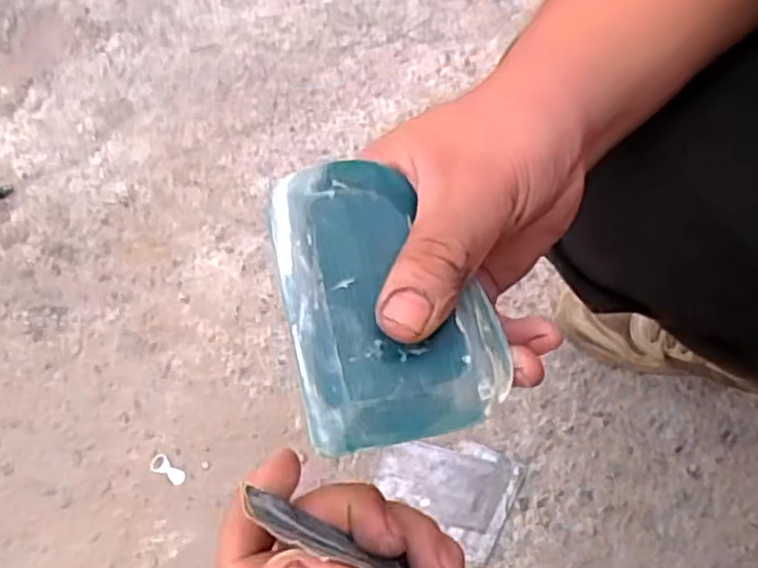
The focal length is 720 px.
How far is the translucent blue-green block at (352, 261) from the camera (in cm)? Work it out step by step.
Edges: (355, 158), (413, 441)
Actual size ~ 9.7 cm
Size in the image = sqrt((413 - 355)**2 + (441 - 158)**2) = 289 px
Distance = focal length * actual size / size in the image = 720 * 9.7 / 289 = 24.2 cm
